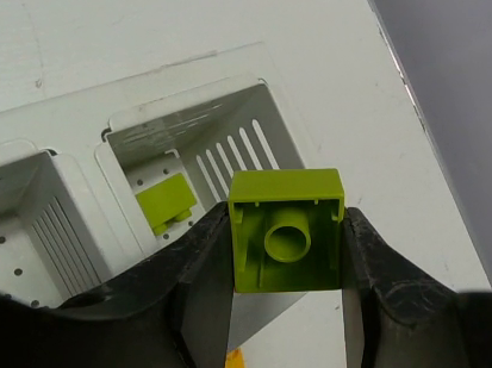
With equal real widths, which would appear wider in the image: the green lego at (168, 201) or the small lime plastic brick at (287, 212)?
the small lime plastic brick
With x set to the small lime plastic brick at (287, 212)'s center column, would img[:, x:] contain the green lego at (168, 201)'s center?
no
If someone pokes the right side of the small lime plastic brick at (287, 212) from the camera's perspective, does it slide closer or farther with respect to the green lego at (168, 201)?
closer
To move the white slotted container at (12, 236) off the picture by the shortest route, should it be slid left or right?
left
